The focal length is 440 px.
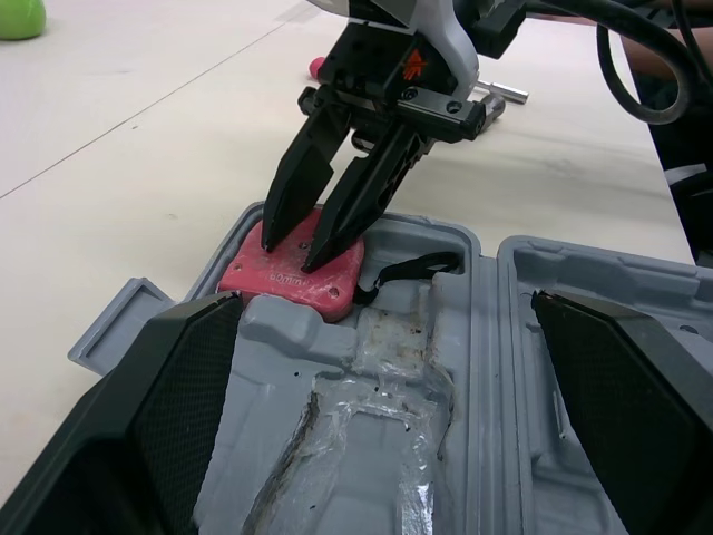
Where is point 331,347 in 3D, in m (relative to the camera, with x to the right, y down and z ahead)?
(-0.009, 0.030, 0.173)

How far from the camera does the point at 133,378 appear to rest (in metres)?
0.062

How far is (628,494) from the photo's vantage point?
0.069 m

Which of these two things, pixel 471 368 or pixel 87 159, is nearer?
pixel 471 368

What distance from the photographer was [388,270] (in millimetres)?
208

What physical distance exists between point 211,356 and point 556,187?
0.928 feet

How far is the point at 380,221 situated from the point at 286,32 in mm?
395

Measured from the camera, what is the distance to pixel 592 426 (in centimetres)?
7.8

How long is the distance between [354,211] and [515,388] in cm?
9.2

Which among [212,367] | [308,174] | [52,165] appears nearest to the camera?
[212,367]

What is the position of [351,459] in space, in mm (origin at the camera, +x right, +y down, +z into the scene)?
(-1, 66, 152)

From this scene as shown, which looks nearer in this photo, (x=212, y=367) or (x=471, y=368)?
(x=212, y=367)

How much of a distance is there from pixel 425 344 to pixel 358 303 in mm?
35

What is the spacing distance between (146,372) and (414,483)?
4.45 inches

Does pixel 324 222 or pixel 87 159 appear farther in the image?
pixel 87 159

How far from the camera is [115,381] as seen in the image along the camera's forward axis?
0.062 meters

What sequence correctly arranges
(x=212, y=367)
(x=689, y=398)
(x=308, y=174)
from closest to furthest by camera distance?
(x=689, y=398) → (x=212, y=367) → (x=308, y=174)

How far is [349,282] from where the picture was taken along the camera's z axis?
0.191 m

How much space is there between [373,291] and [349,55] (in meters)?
0.101

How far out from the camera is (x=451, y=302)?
0.605 feet

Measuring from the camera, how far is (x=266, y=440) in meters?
0.149

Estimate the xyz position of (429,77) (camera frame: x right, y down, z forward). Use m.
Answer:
(0.031, -0.081, 0.184)

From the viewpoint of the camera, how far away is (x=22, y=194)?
0.899 feet
